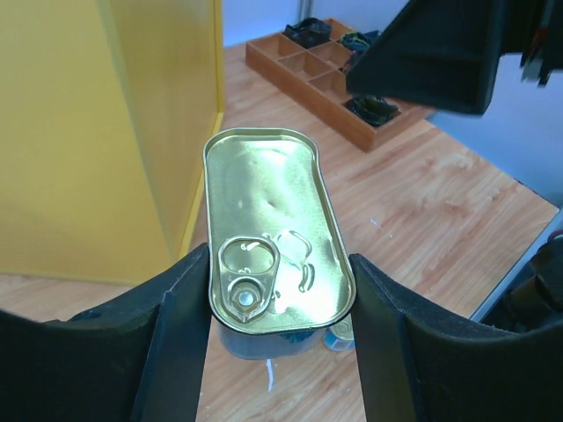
the soup can at [282, 285] - width = 5.2 cm.
length of the soup can at [282, 285] = 10.5 cm.
depth at the soup can at [282, 285] = 12.6 cm.
